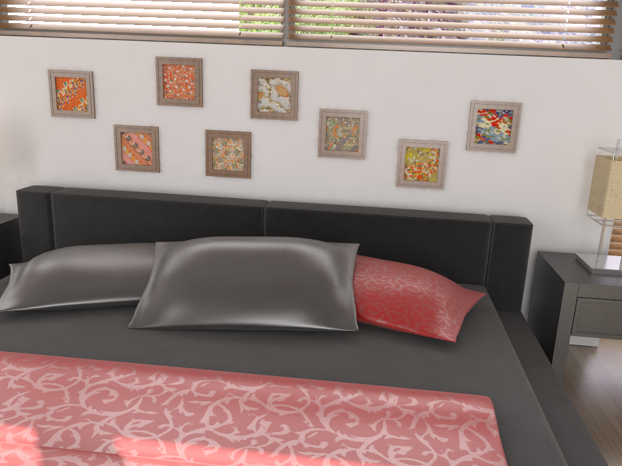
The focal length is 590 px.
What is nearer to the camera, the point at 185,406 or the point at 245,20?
the point at 185,406

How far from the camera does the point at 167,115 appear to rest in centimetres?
255

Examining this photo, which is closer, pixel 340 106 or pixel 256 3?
pixel 340 106

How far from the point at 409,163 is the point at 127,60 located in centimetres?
127

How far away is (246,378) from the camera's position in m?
1.46

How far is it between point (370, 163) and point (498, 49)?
79cm

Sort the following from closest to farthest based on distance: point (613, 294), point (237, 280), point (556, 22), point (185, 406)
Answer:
point (185, 406) < point (237, 280) < point (613, 294) < point (556, 22)

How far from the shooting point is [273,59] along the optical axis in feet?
7.97

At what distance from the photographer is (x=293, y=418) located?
1.32 meters

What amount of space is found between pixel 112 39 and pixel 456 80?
1.61 m

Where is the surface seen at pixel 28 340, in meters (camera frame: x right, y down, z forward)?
(-0.82, 0.31, 1.72)

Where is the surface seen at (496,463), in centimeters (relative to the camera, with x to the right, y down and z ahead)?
(38, 47, 119)

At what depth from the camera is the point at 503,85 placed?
2338mm

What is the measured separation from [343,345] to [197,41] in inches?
65.5

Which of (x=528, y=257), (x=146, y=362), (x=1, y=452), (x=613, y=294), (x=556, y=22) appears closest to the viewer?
(x=1, y=452)

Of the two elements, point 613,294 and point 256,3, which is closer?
point 613,294

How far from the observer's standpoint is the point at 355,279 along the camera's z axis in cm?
198

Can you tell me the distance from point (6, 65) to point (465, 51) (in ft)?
6.58

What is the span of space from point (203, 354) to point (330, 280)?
1.52 ft

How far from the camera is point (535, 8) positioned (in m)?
2.52

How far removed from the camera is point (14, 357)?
1.55 m

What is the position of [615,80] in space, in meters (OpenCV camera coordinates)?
(1.19, -0.60, 2.28)

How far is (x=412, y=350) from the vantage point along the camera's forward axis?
1.74 m
